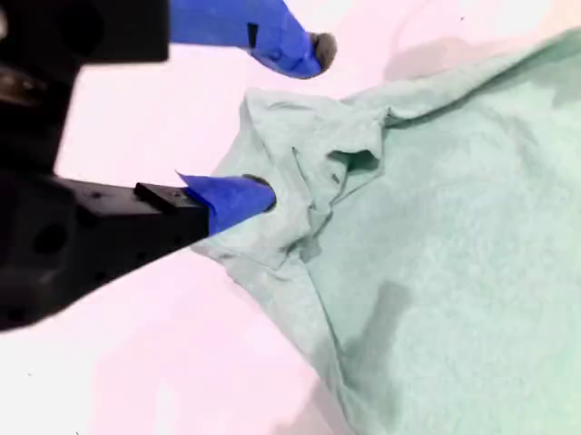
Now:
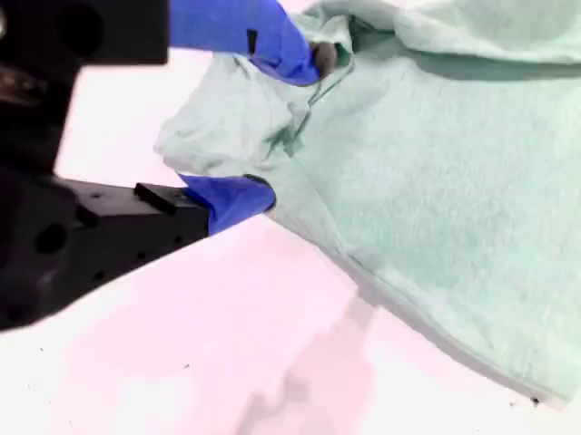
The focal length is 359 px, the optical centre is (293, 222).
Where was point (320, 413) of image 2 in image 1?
out of view
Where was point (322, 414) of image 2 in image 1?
out of view
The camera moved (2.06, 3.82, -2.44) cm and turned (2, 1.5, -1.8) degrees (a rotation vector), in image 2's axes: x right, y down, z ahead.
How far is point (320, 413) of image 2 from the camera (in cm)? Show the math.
In image 1: out of view, so can't triangulate
Depth by eye ≈ 15.7 cm
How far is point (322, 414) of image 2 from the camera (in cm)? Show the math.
In image 1: out of view, so can't triangulate
Depth by eye ≈ 15.7 cm
